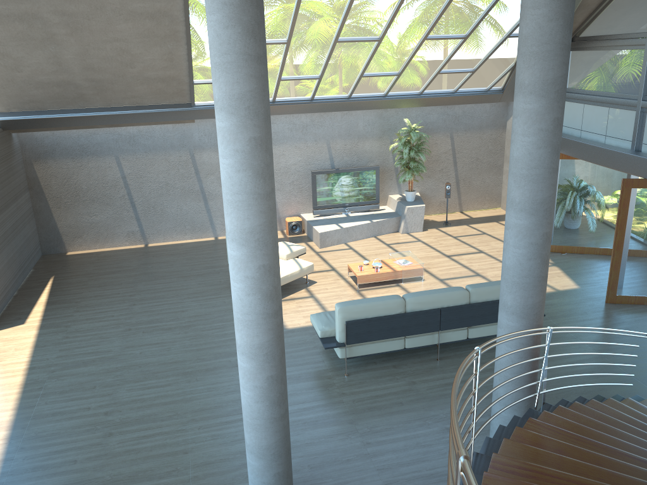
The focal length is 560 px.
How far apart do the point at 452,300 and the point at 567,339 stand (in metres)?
1.91

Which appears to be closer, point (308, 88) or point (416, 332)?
point (416, 332)

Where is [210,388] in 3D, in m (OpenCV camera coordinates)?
(-1.38, 1.78, 6.84)

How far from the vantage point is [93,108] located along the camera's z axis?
1016 centimetres

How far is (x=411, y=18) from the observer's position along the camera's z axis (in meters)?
8.66

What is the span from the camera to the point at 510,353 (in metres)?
4.09

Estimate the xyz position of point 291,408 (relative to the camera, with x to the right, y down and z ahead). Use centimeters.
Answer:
(-36, 189, 639)

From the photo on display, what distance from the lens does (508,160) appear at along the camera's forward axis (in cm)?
1360

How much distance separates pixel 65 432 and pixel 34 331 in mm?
2918

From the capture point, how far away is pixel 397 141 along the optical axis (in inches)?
513

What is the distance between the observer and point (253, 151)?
3.81m

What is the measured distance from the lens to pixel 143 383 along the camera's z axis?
6986 mm

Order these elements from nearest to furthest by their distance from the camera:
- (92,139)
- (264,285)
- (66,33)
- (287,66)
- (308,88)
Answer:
(264,285), (66,33), (287,66), (308,88), (92,139)

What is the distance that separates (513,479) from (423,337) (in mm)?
4073

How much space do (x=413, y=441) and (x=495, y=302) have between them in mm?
2312

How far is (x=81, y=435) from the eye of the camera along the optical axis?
6.05 metres

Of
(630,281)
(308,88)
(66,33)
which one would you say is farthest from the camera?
(308,88)

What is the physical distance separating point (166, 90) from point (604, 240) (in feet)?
28.2

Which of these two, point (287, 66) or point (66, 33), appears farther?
point (287, 66)

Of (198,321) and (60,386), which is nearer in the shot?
(60,386)

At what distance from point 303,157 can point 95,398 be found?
7363 millimetres

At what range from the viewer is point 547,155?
436 centimetres

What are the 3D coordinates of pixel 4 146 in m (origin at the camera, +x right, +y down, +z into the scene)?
(-5.81, -1.75, 10.20)
